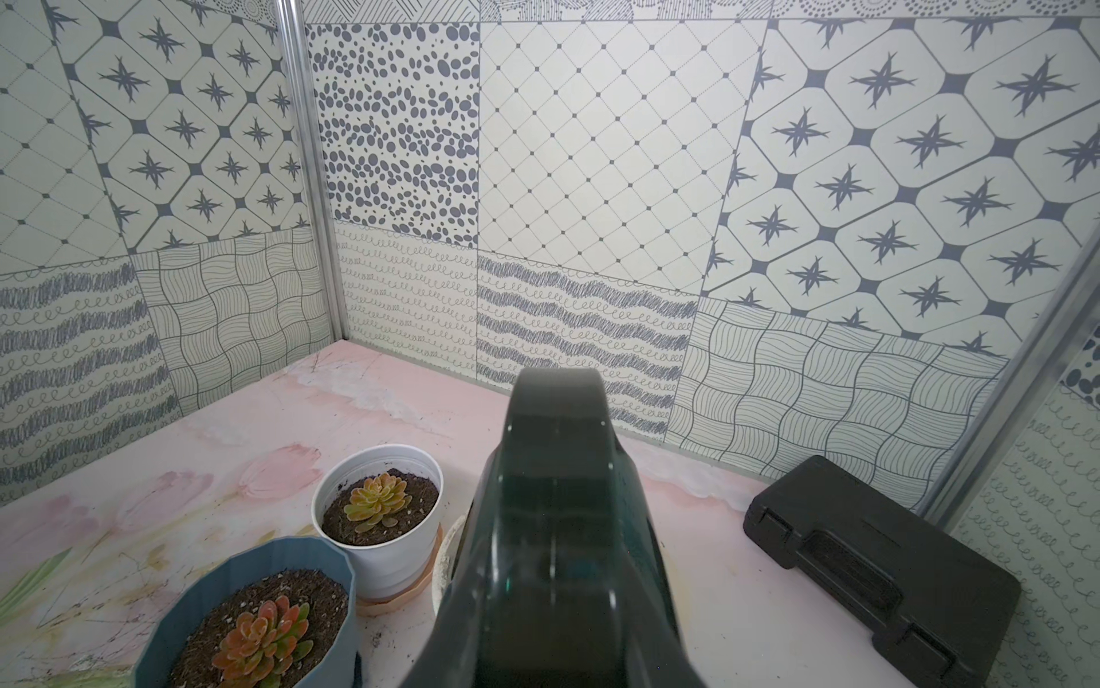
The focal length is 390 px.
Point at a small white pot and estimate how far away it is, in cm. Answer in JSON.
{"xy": [387, 565], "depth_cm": 37.9}
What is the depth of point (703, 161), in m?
0.550
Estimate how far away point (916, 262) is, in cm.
49.9
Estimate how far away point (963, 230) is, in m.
0.471
